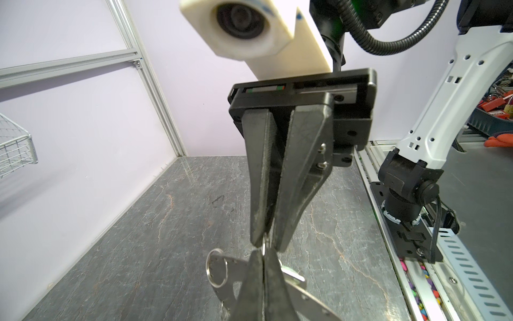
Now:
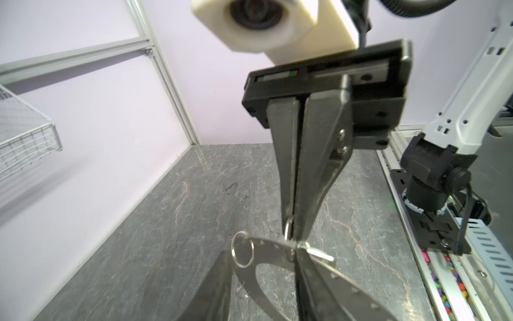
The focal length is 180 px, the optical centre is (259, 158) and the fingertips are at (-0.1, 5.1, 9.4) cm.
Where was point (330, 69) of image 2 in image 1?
[307, 89]
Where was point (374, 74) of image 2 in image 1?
[345, 96]
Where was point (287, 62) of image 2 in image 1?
[270, 78]
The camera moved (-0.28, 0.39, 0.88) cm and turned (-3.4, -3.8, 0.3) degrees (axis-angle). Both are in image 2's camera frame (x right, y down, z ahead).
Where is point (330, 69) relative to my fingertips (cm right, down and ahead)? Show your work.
Same point in image 1: (307, 89)
Lens distortion: small, but non-square pixels can throw off triangulation
Estimated depth ≈ 10.9 cm
Right of the camera ≈ 4.3 cm
Down from the camera ≈ -5.0 cm
Offset = (right, down, depth) − fingertips = (4.3, -5.0, 10.9) − (-0.1, 5.1, 9.4) = (4.4, -10.1, 1.5) cm
Between the fingers? no
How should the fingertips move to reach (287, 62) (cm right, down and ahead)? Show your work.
Same point in image 1: (270, 78)
Lens distortion: small, but non-square pixels can throw off triangulation
Estimated depth ≈ 12.5 cm
Right of the camera ≈ 2.0 cm
Down from the camera ≈ -6.2 cm
Offset = (right, down, depth) − fingertips = (2.0, -6.2, 12.5) − (-0.1, 5.1, 9.4) = (2.1, -11.3, 3.1) cm
Between the fingers? no
